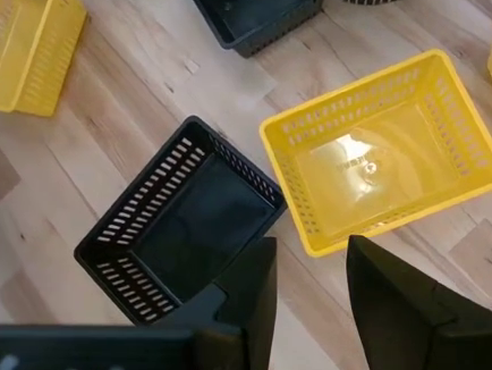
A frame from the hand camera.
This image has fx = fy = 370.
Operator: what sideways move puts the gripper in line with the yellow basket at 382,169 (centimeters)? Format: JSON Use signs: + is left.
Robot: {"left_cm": -8.0}
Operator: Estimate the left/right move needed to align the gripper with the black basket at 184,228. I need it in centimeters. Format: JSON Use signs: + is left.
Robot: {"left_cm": 10.1}
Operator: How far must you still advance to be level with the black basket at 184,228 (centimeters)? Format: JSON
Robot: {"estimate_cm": 21.6}
